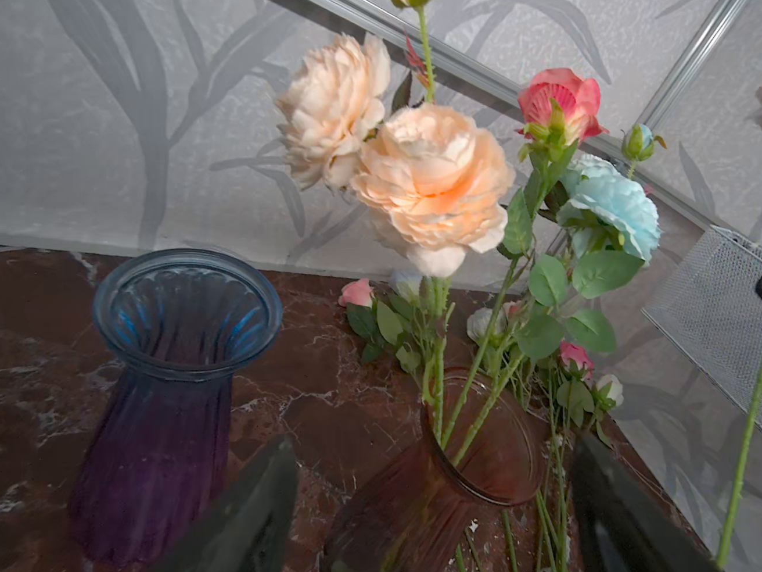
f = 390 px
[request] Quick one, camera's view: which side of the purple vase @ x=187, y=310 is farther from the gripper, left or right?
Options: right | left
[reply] left
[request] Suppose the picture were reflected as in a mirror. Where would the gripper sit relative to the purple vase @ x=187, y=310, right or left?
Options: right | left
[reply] left
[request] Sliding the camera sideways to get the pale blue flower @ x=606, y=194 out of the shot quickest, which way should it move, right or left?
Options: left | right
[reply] left
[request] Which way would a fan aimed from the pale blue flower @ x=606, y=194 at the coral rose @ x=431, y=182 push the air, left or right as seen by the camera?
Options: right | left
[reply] left
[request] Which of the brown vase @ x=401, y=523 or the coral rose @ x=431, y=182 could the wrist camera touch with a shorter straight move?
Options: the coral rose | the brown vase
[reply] the coral rose
